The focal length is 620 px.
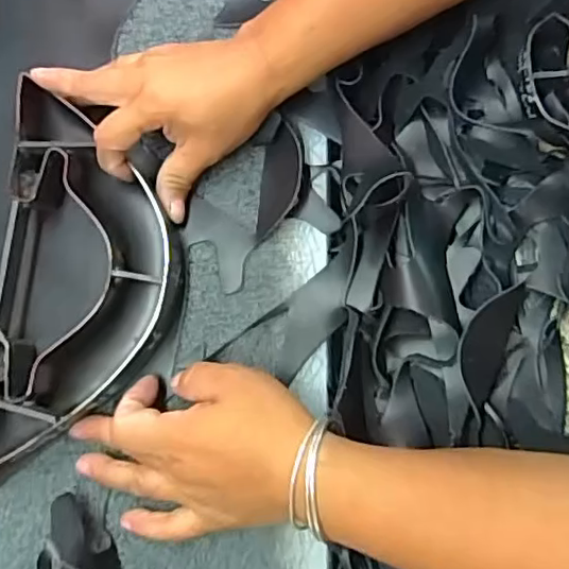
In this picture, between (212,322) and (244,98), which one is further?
(212,322)

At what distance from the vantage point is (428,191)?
42.4 centimetres

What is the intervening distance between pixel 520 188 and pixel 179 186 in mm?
229

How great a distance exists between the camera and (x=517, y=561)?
0.301m

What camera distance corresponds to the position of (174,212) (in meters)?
0.419

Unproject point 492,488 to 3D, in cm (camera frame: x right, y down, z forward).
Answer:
(10.5, 10.0, 31.8)

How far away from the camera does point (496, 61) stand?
1.365 feet

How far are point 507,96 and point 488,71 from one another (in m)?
0.025

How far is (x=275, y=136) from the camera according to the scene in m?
0.421

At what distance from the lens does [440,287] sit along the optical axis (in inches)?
15.60

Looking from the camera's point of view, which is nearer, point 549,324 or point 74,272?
point 549,324

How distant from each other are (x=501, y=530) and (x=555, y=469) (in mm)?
45

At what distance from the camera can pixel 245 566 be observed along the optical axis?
0.401 m

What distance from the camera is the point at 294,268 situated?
1.372 feet

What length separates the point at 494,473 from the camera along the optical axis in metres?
0.324

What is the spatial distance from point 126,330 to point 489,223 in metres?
0.252

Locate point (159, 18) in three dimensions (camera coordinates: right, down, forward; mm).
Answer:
(-93, -201, 453)

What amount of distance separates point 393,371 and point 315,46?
21.9 cm

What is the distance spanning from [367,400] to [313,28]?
248mm

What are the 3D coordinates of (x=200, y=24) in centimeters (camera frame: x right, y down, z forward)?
(-6.2, -19.5, 44.8)
